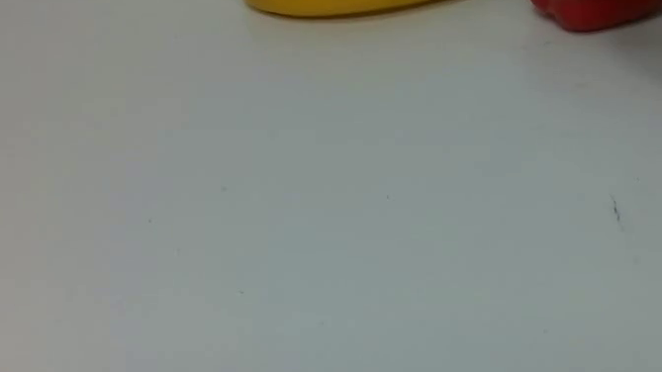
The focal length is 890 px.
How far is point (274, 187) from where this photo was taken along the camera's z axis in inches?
15.14

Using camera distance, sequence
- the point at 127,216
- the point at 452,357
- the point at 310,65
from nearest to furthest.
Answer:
the point at 452,357
the point at 127,216
the point at 310,65

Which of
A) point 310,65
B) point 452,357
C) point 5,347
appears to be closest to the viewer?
point 452,357

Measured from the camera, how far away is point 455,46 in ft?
1.511

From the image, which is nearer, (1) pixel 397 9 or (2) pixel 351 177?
(2) pixel 351 177

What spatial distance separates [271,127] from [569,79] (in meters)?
0.143

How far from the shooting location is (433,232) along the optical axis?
35.1cm

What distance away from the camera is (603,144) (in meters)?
0.382

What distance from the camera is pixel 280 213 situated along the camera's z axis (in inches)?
14.60

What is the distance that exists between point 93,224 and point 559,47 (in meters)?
0.240

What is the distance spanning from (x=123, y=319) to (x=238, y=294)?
0.140 ft

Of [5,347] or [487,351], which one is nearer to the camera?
[487,351]

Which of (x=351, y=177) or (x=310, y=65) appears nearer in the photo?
(x=351, y=177)

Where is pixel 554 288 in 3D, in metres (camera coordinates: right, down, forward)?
(0.081, 0.037, 0.318)

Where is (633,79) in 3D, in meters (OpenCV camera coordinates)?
(0.143, -0.051, 0.420)

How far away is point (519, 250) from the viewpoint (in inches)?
13.22

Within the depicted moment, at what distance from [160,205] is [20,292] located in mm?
66

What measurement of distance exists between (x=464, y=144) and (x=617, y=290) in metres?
0.107

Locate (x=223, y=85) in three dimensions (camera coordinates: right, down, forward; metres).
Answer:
(-0.053, -0.049, 0.455)

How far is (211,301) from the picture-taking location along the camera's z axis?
33.4 centimetres

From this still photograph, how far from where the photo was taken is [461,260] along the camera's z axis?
13.21 inches

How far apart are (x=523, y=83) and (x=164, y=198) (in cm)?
17.6

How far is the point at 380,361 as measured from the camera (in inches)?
11.83
